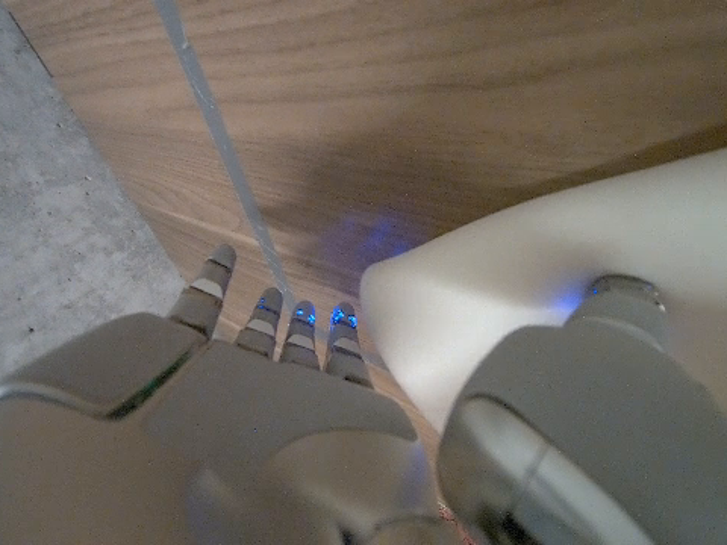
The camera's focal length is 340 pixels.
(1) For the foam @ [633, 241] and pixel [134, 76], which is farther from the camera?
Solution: Pixel [134, 76].
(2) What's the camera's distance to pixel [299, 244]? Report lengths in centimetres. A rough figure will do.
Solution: 21 centimetres.
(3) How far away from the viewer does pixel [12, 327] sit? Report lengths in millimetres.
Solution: 309 millimetres.
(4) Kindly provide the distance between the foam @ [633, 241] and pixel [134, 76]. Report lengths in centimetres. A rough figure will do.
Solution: 26 centimetres.
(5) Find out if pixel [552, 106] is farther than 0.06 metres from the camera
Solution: Yes.
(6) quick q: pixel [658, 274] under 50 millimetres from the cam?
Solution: No.
